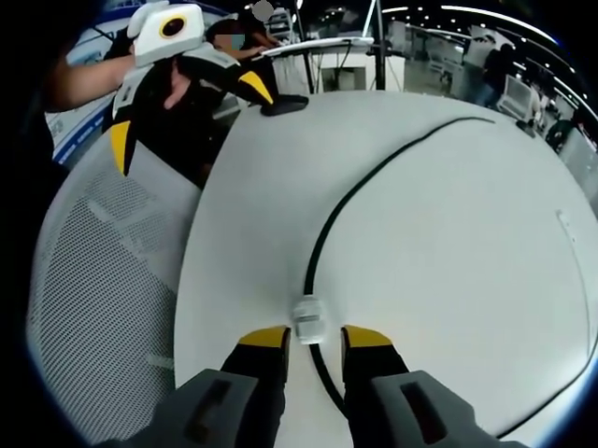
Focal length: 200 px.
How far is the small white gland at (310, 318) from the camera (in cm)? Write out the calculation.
Real span: about 2.0 cm
Opposite edges: (292, 322), (323, 316)
Apparent span = sqrt((323 - 292)^2 + (322 - 316)^2) = 32 px
Depth = focal length * real span / apparent span = 200 * 2.0 / 32 = 12.5 cm
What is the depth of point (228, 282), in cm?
15.7
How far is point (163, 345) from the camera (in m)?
0.143
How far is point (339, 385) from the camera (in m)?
0.101
